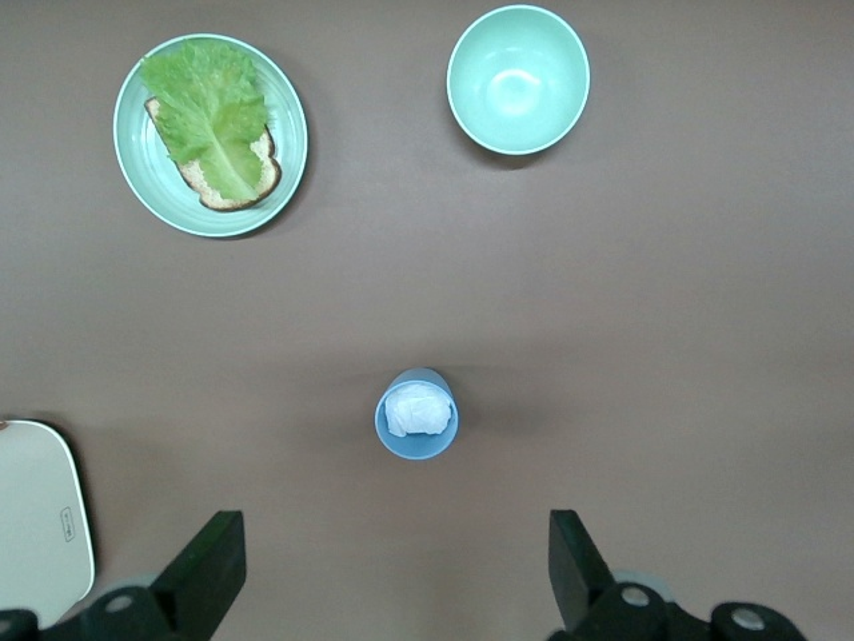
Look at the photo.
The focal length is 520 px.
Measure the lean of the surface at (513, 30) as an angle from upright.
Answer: 48°.
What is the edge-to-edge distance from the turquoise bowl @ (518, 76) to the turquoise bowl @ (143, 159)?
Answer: 15 centimeters.
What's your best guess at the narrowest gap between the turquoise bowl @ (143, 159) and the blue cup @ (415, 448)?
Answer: 21 centimeters.
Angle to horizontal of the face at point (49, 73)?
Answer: 0°.
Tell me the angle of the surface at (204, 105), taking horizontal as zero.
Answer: 4°.
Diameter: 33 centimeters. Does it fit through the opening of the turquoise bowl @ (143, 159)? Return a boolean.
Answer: False
